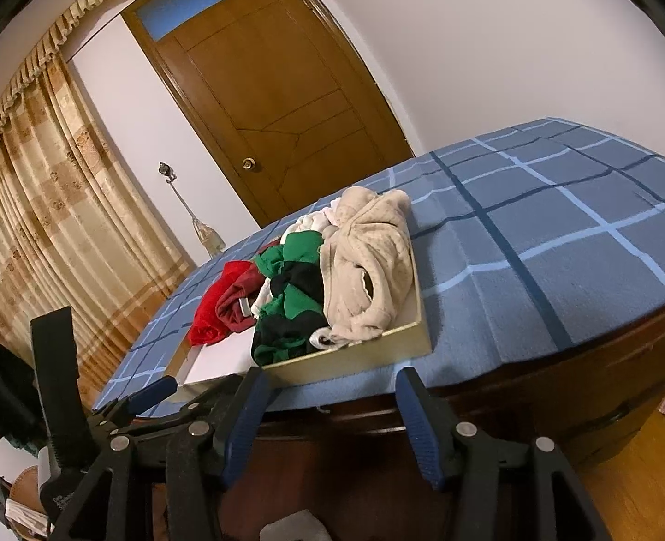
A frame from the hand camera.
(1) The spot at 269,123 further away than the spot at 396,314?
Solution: yes
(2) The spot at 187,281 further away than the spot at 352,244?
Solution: yes
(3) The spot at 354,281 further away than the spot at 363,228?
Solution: no
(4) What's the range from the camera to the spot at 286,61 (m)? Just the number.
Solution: 1.091
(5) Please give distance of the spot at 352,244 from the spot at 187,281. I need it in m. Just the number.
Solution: 0.752
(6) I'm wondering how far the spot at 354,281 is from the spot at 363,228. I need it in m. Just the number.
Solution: 0.057
